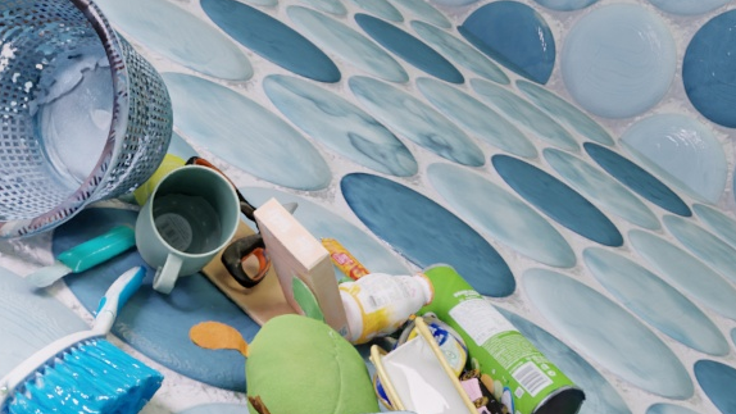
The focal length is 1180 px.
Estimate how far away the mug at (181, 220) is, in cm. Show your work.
Endpoints: (168, 170), (168, 294)
True size ≈ 11.3 cm
Size in pixels = 294 - 170 = 124 px
Distance from the camera = focal length × true size / size in pixels = 1180 × 11.3 / 124 = 107.5 cm
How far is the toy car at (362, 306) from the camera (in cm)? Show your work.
Endpoints: (348, 334), (409, 314)
True size ≈ 6.7 cm
Size in pixels = √((409 - 348)² + (334 - 314)²) = 64 px
Distance from the camera = focal length × true size / size in pixels = 1180 × 6.7 / 64 = 123.5 cm
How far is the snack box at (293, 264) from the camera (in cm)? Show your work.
Endpoints: (276, 199), (329, 325)
True size ≈ 12.7 cm
Size in pixels = √((329 - 276)² + (325 - 199)²) = 137 px
Distance from the camera = focal length × true size / size in pixels = 1180 × 12.7 / 137 = 109.4 cm
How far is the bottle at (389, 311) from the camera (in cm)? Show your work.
Endpoints: (346, 315), (431, 286)
True size ≈ 9.0 cm
Size in pixels = √((431 - 346)² + (315 - 286)²) = 90 px
Distance from the camera = focal length × true size / size in pixels = 1180 × 9.0 / 90 = 118.0 cm
